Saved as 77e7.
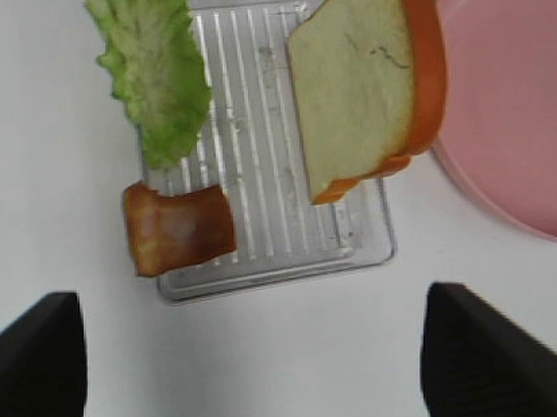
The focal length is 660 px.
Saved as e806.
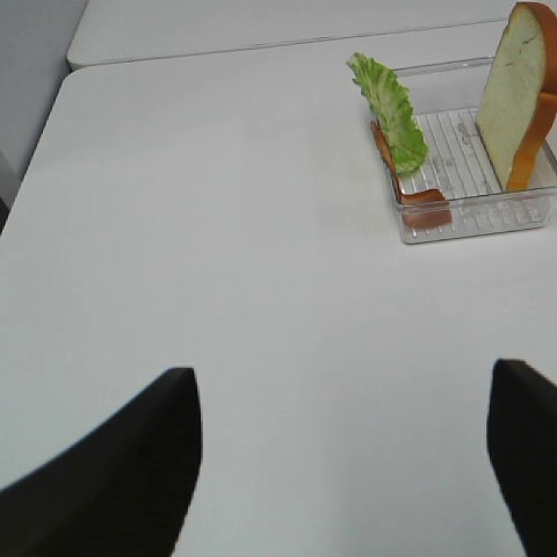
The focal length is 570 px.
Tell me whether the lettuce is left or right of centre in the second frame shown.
Right.

